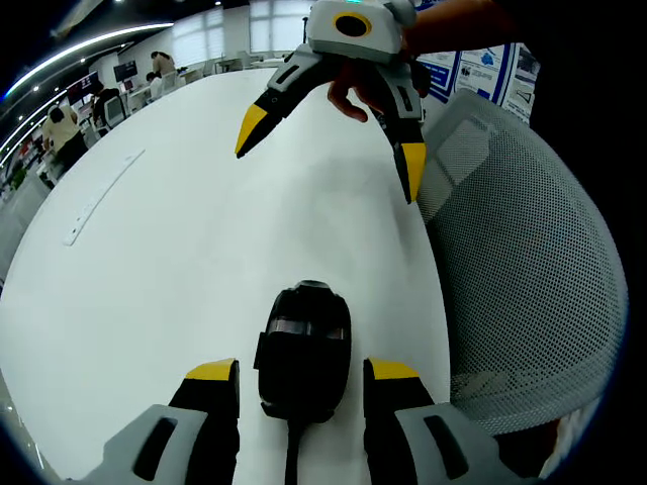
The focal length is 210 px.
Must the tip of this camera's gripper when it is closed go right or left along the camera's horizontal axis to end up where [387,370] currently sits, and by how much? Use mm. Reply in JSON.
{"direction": "right", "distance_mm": 33}

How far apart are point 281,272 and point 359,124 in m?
0.433

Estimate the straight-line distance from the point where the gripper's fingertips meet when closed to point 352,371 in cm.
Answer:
6.5

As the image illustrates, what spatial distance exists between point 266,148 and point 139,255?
0.272 m

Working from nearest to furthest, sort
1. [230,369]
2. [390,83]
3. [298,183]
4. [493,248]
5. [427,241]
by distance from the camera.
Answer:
[230,369], [390,83], [493,248], [427,241], [298,183]

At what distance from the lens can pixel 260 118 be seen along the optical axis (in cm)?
15.5

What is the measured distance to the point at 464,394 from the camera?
145 mm

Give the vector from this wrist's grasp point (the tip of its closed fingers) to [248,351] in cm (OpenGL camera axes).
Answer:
(-5.9, -2.2, -4.8)

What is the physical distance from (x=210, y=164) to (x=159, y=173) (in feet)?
0.365

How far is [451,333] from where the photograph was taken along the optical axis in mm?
197

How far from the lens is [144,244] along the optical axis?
8.41 inches

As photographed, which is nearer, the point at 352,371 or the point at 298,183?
the point at 352,371

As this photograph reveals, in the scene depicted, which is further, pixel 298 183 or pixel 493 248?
pixel 298 183

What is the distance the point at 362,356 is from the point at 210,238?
200mm

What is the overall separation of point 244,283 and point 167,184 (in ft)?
0.790

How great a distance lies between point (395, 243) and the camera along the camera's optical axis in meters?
0.240

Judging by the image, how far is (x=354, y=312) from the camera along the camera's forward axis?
0.191 meters

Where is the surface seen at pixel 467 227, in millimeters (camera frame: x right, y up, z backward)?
(193, 36, -218)

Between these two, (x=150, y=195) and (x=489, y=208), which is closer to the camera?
(x=489, y=208)

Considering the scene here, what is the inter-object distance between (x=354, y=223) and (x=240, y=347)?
183 millimetres

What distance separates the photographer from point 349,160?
33.4 centimetres

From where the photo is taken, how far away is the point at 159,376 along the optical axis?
0.136 metres

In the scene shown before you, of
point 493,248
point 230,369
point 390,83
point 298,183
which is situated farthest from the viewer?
point 298,183

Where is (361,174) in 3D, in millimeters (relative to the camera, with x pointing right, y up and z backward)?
(74, 128, -312)

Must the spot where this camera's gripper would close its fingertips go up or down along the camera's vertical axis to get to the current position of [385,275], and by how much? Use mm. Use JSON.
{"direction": "up", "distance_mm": 39}

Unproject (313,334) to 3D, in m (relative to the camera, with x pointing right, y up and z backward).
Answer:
(0.000, -0.035, -0.091)

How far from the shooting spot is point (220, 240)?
22.4 centimetres
